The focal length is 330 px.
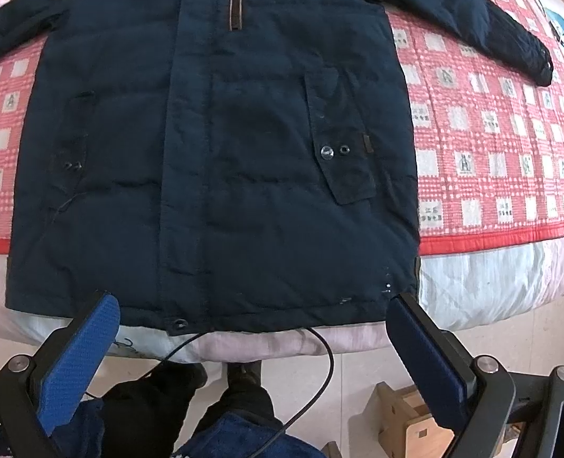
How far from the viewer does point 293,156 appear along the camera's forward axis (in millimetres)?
391

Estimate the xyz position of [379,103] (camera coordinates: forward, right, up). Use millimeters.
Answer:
(402, 134, 166)

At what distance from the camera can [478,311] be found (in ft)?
1.43

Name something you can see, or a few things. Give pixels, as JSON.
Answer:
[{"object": "black cable", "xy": [332, 365]}]

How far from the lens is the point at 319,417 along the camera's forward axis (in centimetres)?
83.5

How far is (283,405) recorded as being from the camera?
829 mm

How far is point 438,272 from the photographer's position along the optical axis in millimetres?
428

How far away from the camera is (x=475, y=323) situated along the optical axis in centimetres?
44.7

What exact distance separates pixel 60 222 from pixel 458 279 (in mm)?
570

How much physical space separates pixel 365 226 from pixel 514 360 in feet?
3.44

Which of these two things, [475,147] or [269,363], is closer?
[475,147]

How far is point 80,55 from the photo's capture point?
1.265ft

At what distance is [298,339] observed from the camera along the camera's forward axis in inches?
16.37

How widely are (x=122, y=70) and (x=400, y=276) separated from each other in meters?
0.47

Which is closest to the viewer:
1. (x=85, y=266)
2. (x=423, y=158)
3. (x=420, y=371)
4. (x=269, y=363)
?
(x=420, y=371)

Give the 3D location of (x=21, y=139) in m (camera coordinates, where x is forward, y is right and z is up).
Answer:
(0.380, -0.412, 0.135)

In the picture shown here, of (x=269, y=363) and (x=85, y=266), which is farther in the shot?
(x=269, y=363)

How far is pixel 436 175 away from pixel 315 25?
0.931 feet
